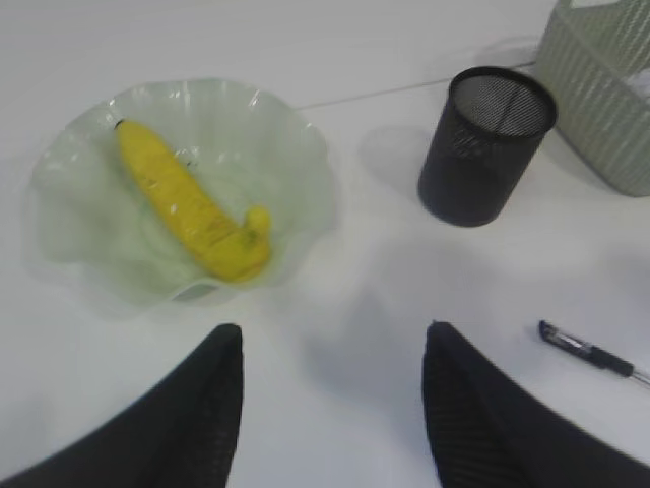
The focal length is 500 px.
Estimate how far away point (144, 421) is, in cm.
7.8
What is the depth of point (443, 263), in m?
0.41
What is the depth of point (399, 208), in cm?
44.2
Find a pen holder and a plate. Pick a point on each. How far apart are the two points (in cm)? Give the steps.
Pen holder: pixel (485, 143), depth ≈ 37.1 cm
Plate: pixel (304, 151), depth ≈ 41.7 cm
Gap in the image plane ≈ 13.6 cm
Depth gap = 41.7 - 37.1 = 4.6 cm
Distance = √(gap in the image plane² + depth gap²) = √(13.6² + 4.6²) = 14.4 cm
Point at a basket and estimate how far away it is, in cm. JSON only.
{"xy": [599, 92], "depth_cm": 44.3}
